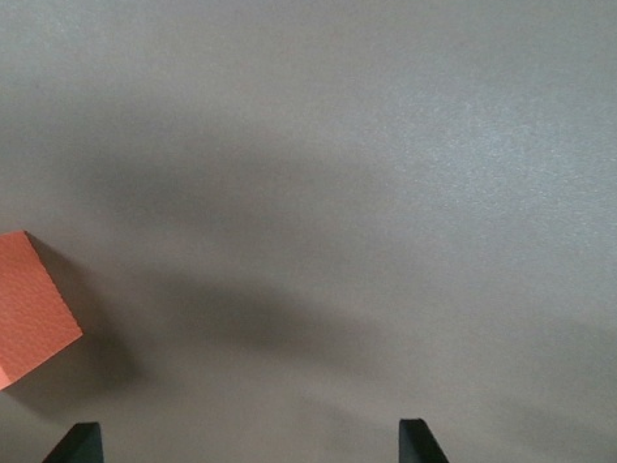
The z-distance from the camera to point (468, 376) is 23.4 cm.
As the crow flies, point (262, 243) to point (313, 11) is 10.3 cm.
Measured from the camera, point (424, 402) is 23.7 cm away.
